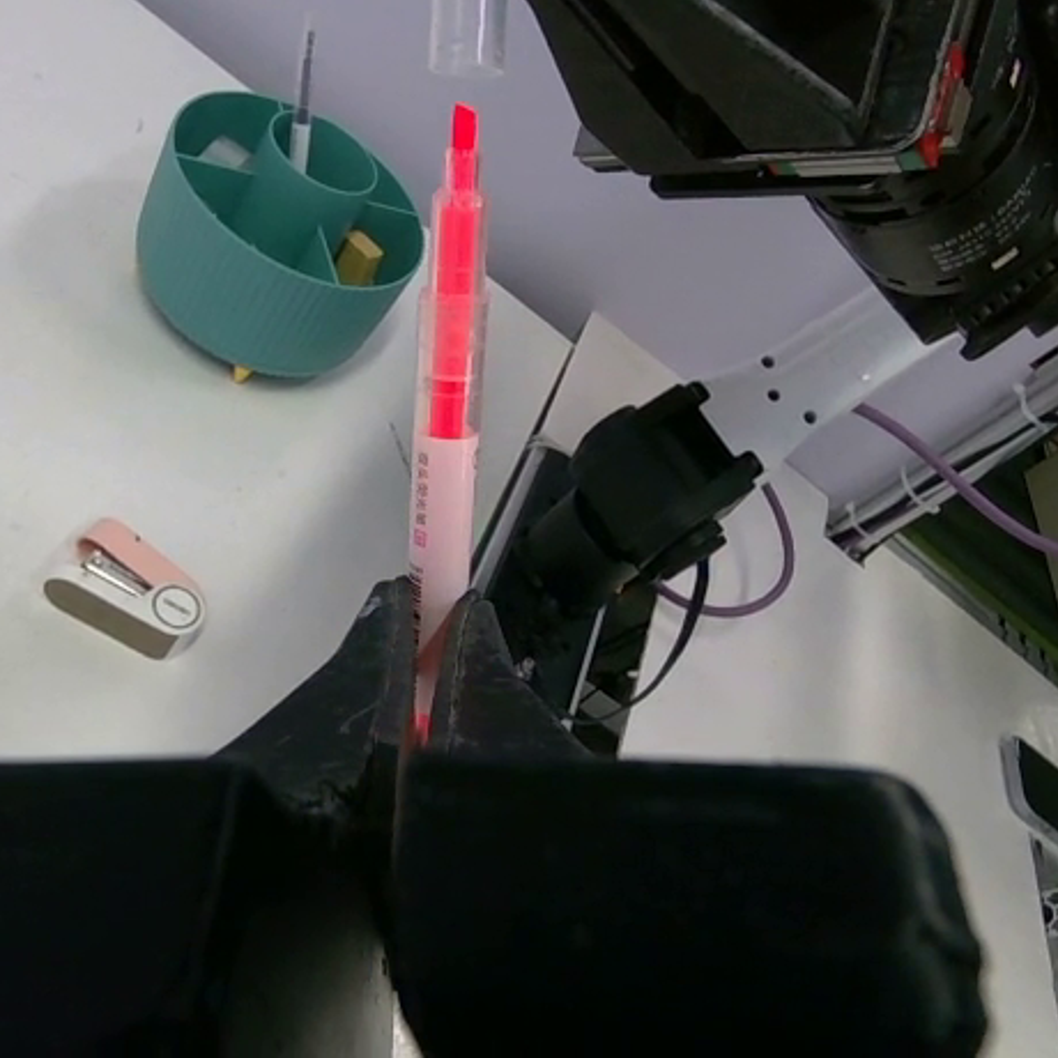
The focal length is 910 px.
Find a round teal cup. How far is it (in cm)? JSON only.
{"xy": [249, 249], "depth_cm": 43.6}
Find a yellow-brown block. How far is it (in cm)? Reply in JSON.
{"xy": [359, 254], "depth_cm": 51.0}
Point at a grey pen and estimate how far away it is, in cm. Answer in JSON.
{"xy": [302, 93], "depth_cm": 47.5}
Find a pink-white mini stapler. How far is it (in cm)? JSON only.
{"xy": [127, 592], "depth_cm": 38.3}
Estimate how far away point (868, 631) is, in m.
0.739
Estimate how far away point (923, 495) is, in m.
0.738
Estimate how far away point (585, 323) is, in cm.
75.7
